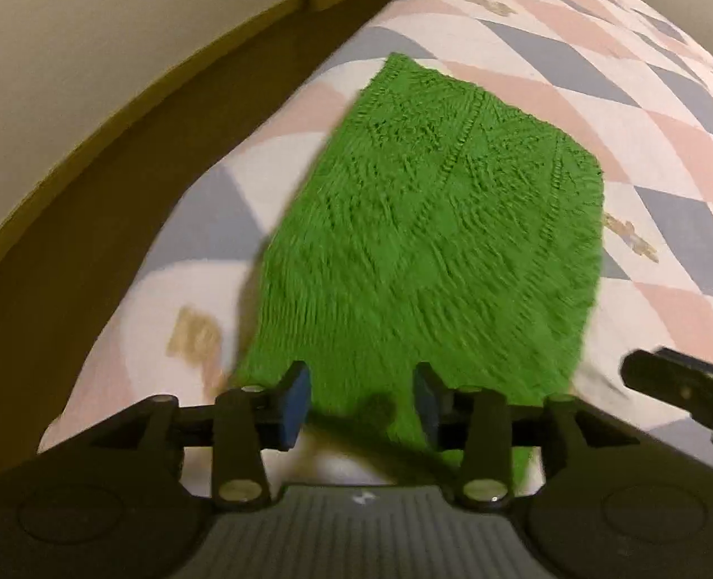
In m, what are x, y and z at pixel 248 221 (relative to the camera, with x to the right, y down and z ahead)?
(-0.074, -0.046, 0.275)

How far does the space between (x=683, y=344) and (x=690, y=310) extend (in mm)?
48

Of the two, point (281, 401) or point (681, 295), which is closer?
point (281, 401)

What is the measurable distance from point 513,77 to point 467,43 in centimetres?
6.8

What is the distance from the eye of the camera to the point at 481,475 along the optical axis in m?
0.07

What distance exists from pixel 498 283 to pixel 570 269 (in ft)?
0.19

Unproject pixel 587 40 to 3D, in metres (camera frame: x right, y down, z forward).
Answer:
(0.339, -0.363, 0.462)

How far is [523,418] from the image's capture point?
0.09 m

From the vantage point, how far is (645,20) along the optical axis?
2.164 feet

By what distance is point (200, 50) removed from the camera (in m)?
1.27

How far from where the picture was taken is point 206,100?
49.48 inches

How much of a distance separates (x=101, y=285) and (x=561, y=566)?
3.543 feet

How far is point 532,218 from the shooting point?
0.24m

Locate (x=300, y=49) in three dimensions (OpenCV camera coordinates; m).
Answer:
(-0.229, -0.958, 1.466)

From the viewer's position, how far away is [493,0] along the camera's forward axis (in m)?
0.48

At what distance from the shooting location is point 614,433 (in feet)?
0.24

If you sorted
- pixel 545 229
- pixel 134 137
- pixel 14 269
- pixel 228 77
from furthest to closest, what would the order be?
pixel 228 77
pixel 134 137
pixel 14 269
pixel 545 229

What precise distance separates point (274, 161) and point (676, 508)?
12.32 inches

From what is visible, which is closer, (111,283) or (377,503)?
(377,503)

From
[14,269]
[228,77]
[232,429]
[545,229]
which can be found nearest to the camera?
[232,429]

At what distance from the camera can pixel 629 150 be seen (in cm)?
37.9

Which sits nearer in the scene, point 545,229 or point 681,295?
point 545,229

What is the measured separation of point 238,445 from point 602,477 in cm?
6.7
